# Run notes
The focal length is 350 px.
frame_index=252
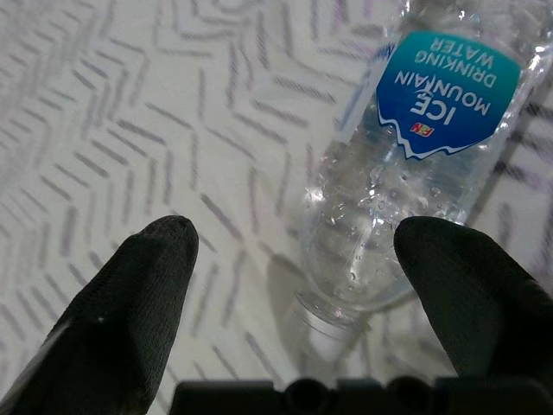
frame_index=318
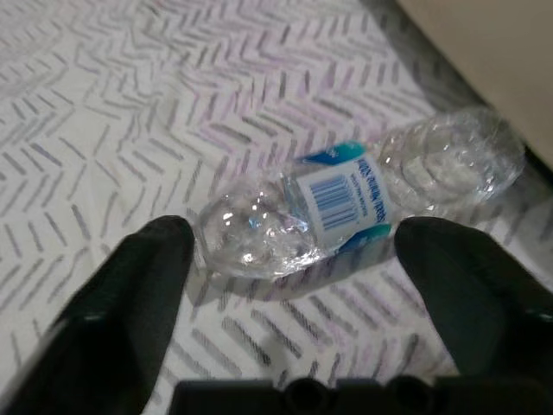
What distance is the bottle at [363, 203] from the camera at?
Around 6.7 inches.
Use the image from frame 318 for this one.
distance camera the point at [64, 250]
Approximately 8.7 inches.
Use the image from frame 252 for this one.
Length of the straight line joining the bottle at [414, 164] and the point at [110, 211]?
Straight line: 6.4 inches.
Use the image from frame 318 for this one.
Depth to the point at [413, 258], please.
That's 3.8 inches.
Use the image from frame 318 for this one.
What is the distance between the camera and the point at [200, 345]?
The camera is 7.5 inches from the point at [200, 345].
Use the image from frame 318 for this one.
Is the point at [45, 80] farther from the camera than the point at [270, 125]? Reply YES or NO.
YES
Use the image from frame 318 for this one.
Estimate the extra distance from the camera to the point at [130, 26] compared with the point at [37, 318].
About 5.5 inches.
